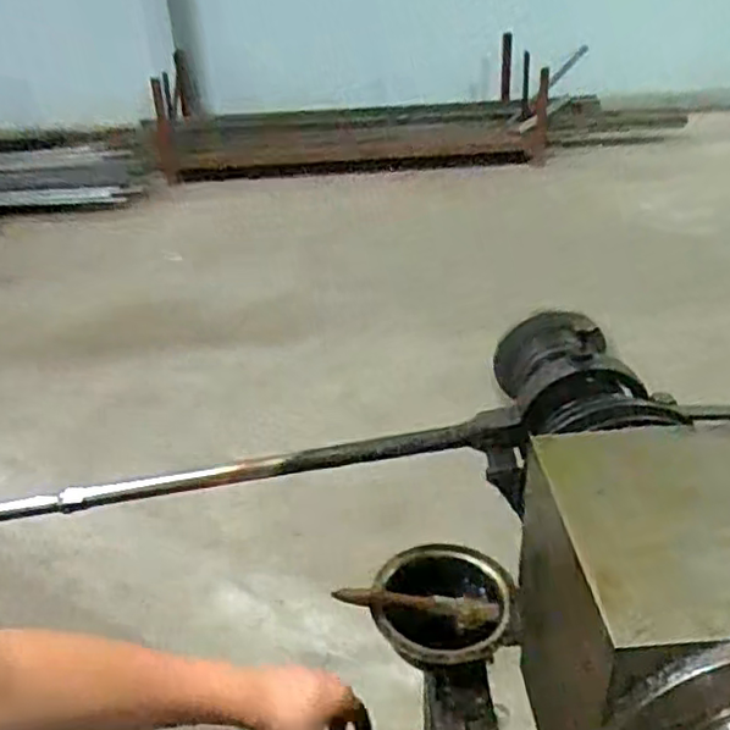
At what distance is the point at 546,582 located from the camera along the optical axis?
52.1cm

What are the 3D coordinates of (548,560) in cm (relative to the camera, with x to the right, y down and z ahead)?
(12.3, 13.1, 51.8)

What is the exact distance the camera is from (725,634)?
373 mm

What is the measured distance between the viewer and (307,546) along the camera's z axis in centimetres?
190.8

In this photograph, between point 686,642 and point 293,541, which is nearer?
point 686,642

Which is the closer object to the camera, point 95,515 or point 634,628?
point 634,628

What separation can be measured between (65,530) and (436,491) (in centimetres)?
89.4

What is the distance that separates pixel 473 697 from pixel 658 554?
327 millimetres

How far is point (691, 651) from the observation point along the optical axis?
0.375 m

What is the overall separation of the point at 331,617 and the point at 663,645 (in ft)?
4.790

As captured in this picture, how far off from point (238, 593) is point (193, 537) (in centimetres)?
22.5

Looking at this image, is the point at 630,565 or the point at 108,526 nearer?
the point at 630,565

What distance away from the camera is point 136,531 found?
191.4cm

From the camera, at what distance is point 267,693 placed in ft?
1.858

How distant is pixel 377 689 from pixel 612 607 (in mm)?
1482

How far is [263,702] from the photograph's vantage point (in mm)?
563

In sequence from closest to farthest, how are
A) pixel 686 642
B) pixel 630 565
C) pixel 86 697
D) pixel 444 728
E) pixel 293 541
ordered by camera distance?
pixel 686 642
pixel 630 565
pixel 86 697
pixel 444 728
pixel 293 541

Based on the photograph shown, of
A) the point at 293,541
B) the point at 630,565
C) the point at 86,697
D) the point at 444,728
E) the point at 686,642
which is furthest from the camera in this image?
the point at 293,541

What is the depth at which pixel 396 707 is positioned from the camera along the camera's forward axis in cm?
172.7

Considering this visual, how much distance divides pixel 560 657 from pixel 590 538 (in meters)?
0.114

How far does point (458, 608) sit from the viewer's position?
72.0 centimetres

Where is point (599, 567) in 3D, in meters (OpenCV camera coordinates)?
(0.126, 0.109, 0.415)

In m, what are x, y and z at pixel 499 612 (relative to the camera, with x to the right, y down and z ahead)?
(0.125, 0.229, 0.717)
